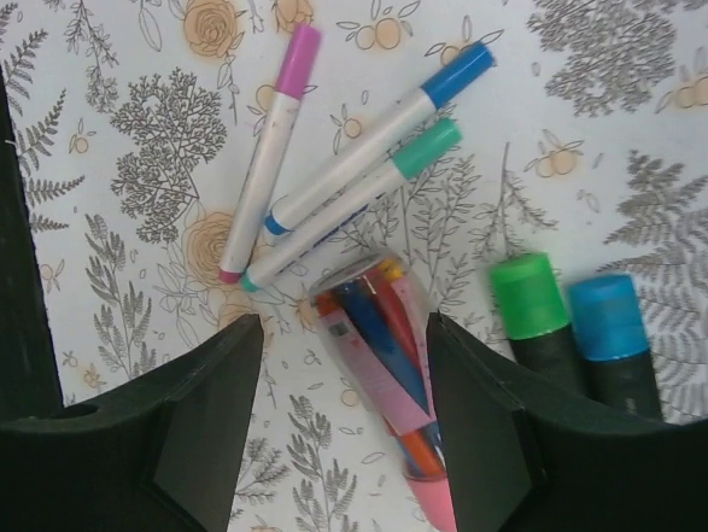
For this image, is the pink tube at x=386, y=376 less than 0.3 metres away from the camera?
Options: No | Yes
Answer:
Yes
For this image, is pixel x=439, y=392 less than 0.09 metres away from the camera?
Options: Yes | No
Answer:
No
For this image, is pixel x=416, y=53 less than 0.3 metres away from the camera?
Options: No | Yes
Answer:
Yes
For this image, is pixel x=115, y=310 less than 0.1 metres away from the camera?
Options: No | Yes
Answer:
No
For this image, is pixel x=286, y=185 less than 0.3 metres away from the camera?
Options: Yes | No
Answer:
Yes
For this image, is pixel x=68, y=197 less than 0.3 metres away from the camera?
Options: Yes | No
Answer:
Yes
